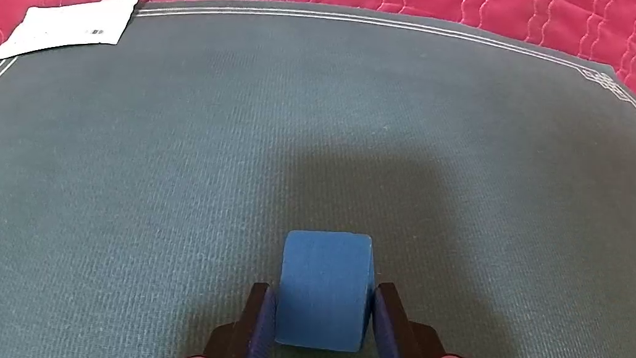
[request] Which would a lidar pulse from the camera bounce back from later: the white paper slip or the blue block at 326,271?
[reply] the white paper slip
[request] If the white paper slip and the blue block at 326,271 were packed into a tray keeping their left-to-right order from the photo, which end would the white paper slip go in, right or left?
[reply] left
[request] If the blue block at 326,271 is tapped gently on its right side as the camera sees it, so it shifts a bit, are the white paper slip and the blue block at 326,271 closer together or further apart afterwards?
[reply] closer together
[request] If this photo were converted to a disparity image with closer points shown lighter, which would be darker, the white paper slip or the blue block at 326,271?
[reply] the white paper slip
